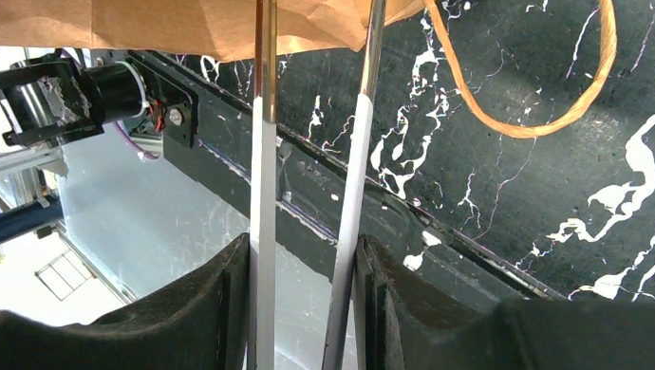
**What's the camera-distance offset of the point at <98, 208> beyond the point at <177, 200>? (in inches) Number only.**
7.1

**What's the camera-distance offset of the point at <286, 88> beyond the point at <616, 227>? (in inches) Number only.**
4.6

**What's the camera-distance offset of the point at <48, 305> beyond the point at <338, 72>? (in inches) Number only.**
79.4

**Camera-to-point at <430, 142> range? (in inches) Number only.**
11.7

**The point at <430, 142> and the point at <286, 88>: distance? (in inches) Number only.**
5.4

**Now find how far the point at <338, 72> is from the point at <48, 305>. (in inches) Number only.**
106.3

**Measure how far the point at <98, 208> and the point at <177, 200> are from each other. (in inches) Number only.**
10.9

